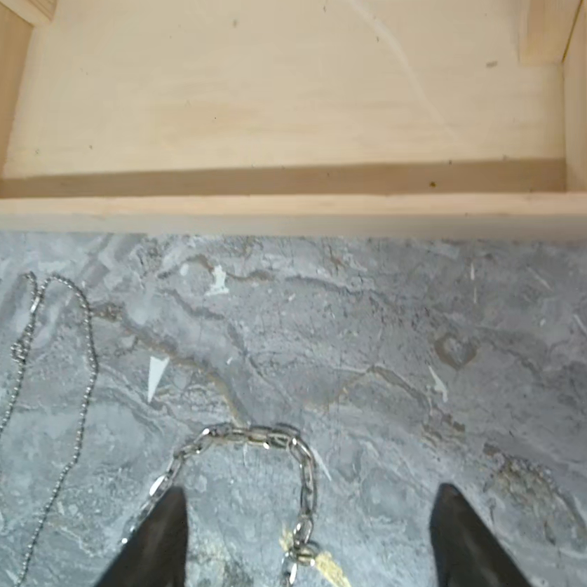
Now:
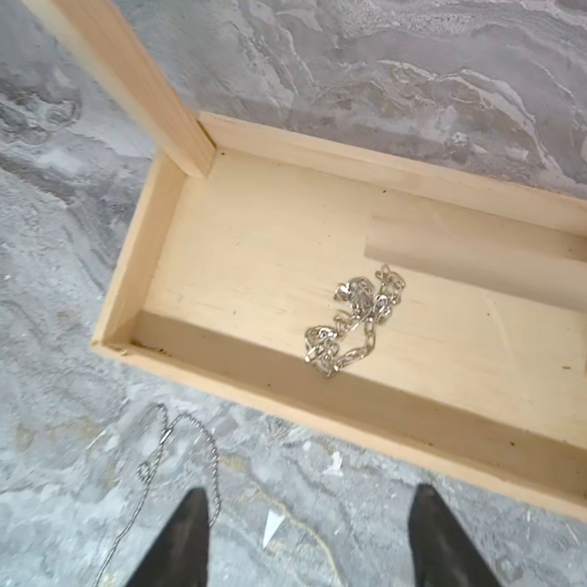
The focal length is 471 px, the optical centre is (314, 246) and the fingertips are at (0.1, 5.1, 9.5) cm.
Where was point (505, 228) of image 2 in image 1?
out of view
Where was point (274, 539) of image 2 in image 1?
[159, 389]
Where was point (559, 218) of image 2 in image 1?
out of view
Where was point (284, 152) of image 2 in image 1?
out of view
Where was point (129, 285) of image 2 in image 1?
out of view
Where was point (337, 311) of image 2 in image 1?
[198, 104]
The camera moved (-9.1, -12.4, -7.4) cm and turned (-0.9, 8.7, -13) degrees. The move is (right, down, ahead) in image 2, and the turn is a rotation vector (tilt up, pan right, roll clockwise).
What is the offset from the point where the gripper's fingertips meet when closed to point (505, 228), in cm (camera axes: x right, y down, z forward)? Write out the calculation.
In image 1: out of view, so can't triangulate
Estimated depth ~ 29.9 cm
Right of the camera = (x - centre x) * depth / focal length = (505 - 314) * 29.9 / 471 = 12.1 cm
Down from the camera = (y - centre y) * depth / focal length = (228 - 246) * 29.9 / 471 = -1.1 cm
Offset = (right, down, depth) - fingertips = (12.1, -1.1, 29.9) - (0.1, 5.1, 9.5) = (12.0, -6.2, 20.4) cm
Between the fingers? no
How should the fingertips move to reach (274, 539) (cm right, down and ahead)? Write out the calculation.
In image 1: (159, 389)
Lens distortion: small
With the camera's turn undone = (159, 389) rotated by (0.9, -8.7, 13) degrees = (46, 341)
Shift in x = 46 - 274 = -228 px
Pixels from centre = 46 - 314 = -268 px
Depth = (focal length * move right - pixels from centre * move ahead) / shift = (471 * (-9.1) - (-268) * (-7.4)) / (-228) = (-4286.1 - 1983.2) / (-228) = -6269.3 / (-228) = 27.5 cm
Right of the camera ~ -2.3 cm
Down from the camera ~ 16.0 cm
Offset = (right, down, depth) - fingertips = (-2.3, 16.0, 27.5) - (0.1, 5.1, 9.5) = (-2.4, 10.9, 18.0) cm
Between the fingers? no
